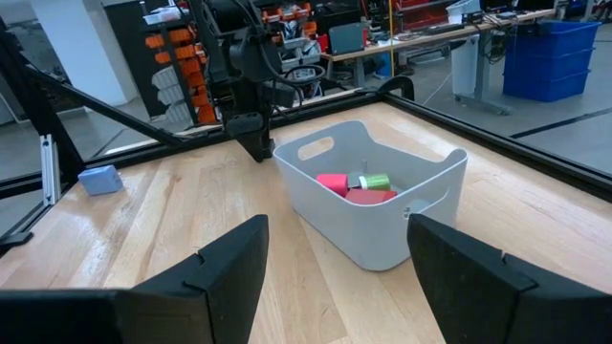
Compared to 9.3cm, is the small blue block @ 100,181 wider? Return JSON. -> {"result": false}
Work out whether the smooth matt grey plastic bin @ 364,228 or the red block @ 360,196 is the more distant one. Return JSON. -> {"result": "red block"}
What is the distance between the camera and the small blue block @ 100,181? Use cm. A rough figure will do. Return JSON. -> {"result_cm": 57}
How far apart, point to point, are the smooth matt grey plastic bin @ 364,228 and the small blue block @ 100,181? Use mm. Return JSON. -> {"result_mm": 530}
